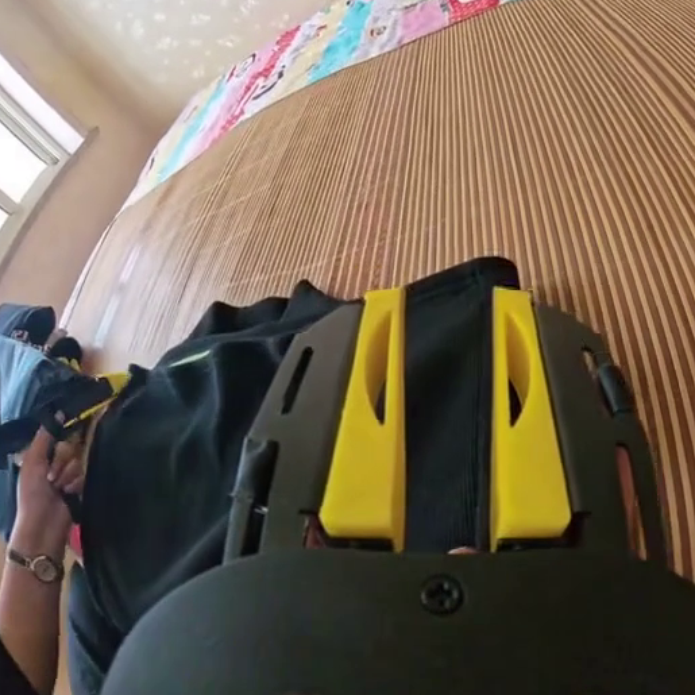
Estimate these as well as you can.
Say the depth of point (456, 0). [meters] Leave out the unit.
0.654
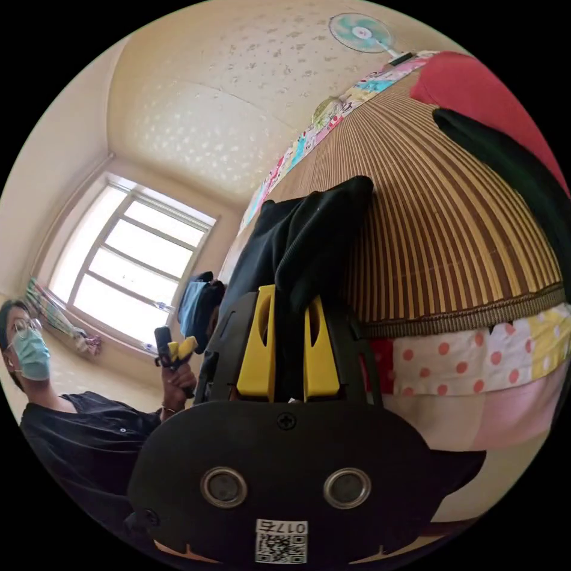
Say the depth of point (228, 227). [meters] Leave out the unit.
2.373
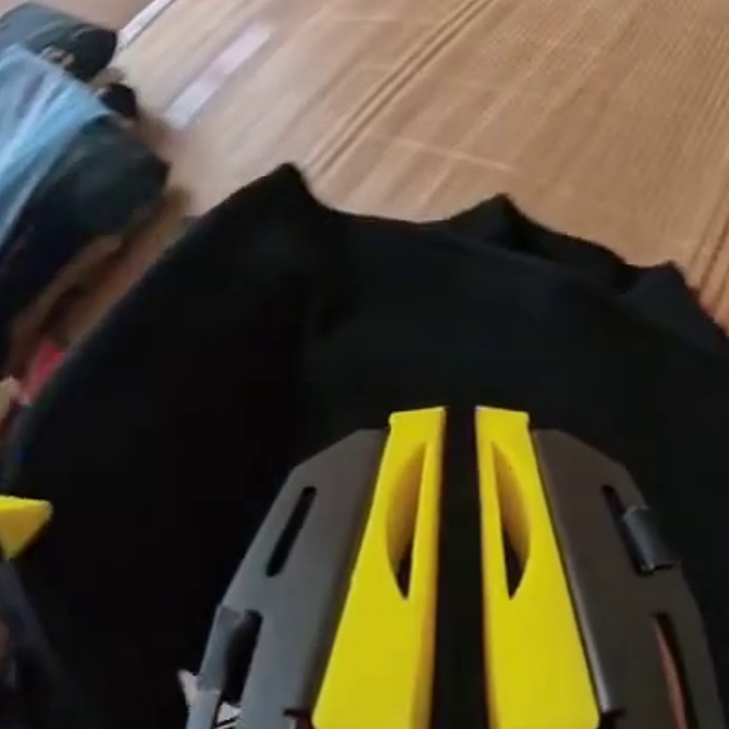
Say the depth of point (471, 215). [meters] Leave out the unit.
0.393
